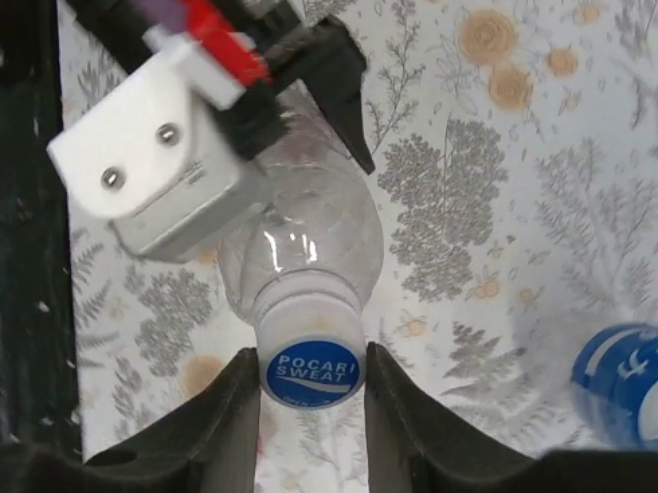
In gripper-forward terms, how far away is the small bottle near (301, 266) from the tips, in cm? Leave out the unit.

3

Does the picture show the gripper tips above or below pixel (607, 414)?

above

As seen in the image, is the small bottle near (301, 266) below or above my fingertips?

above

